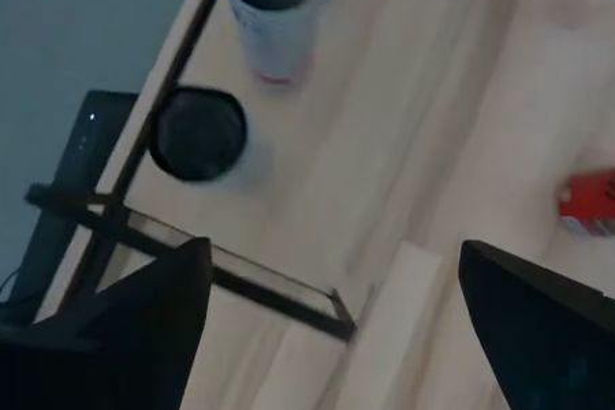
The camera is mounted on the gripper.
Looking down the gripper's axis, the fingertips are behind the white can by 177 millimetres.
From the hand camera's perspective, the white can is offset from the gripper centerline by 55 millimetres up.
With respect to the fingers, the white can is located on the left.
